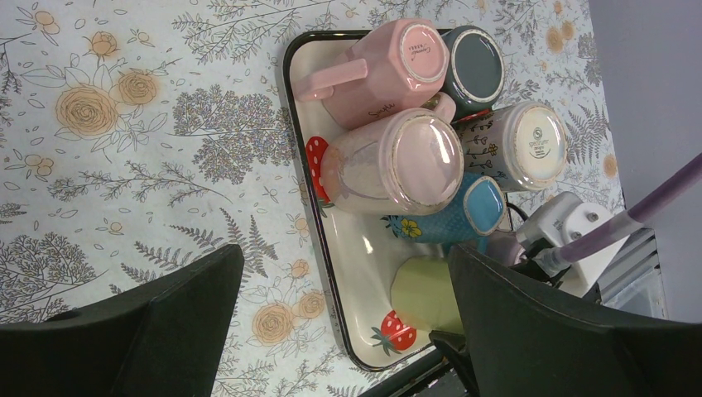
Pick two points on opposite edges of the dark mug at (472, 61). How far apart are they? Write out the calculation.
Physical size ≈ 8.3 cm
Edges: (472, 26), (472, 113)
Size in the image = 113 - 26 = 87 px
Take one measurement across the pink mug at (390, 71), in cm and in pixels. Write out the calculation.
Physical size ≈ 12.5 cm
Edges: (329, 113), (441, 38)
Size in the image = √((441 - 329)² + (113 - 38)²) = 135 px
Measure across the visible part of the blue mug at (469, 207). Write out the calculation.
Physical size ≈ 10.2 cm
Edges: (411, 239), (501, 190)
Size in the image = √((501 - 411)² + (239 - 190)²) = 102 px
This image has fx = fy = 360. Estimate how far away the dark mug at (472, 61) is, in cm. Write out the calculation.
Distance = focal length · physical size / size in the image = 360 · 8.3 / 87 = 34.3 cm
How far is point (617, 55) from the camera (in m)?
0.600
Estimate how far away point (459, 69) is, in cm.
33.3
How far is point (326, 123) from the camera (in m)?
0.365
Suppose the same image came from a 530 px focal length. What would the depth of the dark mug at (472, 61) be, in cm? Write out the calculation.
Distance = focal length · physical size / size in the image = 530 · 8.3 / 87 = 50.6 cm
